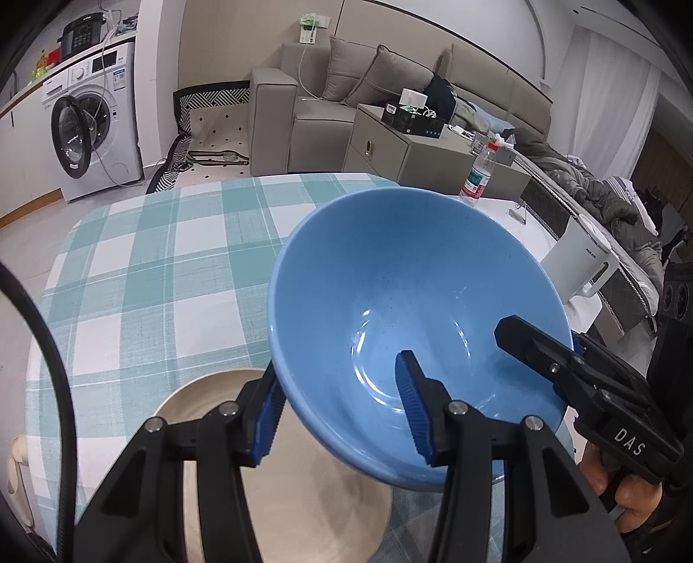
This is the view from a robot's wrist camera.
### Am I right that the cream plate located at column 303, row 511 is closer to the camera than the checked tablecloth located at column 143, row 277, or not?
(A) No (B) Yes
B

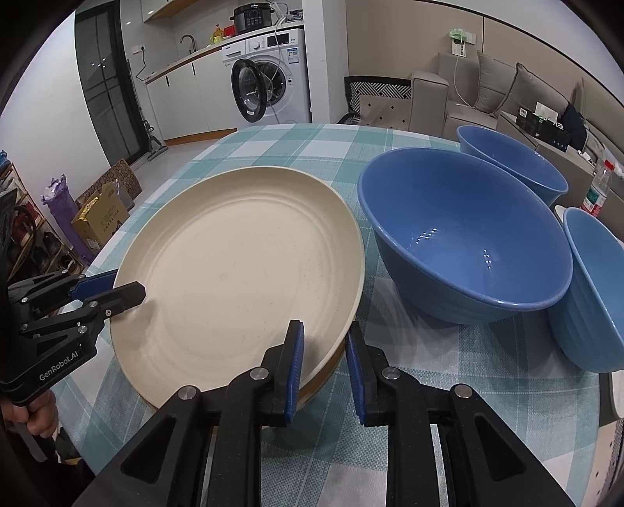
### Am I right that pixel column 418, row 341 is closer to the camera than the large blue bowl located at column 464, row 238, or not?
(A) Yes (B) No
A

